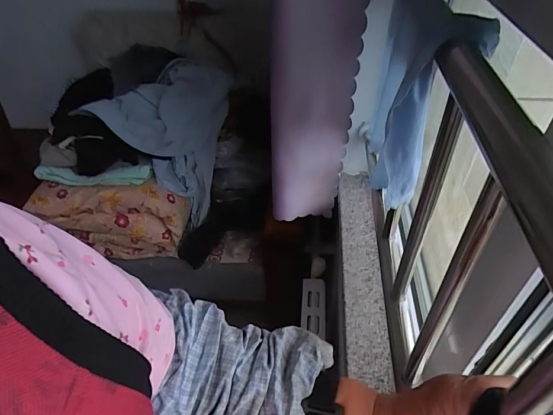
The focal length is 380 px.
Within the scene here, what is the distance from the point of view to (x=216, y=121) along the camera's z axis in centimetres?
104.6

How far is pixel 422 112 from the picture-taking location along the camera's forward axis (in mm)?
419

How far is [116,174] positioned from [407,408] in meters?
0.943

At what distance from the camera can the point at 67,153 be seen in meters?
1.018

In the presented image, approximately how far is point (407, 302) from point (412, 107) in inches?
11.71

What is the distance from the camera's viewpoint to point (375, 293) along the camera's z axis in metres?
0.725

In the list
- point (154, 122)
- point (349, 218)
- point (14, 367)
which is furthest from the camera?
point (154, 122)

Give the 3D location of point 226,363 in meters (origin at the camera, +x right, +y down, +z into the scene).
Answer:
(-0.041, 0.128, 0.312)

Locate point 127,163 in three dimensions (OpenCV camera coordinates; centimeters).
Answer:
(-40.7, -12.0, 104.1)

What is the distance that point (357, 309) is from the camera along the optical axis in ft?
2.317

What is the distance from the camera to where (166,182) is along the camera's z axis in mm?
1072

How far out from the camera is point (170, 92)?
104.6 cm

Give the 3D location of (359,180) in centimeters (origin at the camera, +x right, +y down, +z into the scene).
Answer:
(20.8, -6.7, 95.2)

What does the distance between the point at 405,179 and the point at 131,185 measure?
78.0 cm

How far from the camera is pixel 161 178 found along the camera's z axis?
1066 millimetres

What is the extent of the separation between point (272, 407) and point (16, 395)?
0.597 feet

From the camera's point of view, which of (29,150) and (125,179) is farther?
(29,150)

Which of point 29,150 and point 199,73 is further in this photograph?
point 29,150

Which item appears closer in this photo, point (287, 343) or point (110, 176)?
point (287, 343)

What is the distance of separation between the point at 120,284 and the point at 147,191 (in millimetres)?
818

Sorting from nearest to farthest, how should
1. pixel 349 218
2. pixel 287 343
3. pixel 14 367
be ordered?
pixel 14 367
pixel 287 343
pixel 349 218

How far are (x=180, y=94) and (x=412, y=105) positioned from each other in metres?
0.777

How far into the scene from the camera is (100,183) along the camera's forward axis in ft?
3.410
